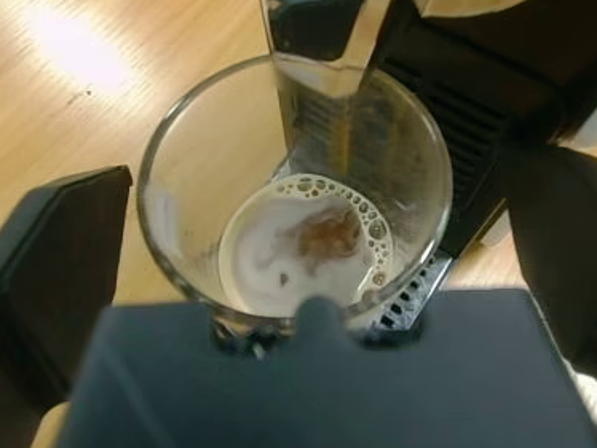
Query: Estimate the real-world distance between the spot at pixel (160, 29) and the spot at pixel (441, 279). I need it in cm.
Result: ~21.0 centimetres
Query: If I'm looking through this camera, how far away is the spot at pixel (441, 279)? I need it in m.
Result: ~0.183 metres
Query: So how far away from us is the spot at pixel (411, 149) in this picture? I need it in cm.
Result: ~11.7 centimetres
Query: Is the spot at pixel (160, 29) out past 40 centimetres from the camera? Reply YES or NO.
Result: NO
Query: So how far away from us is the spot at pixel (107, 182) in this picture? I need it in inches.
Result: ~4.2 inches
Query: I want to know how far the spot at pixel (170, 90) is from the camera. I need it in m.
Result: ~0.254 metres
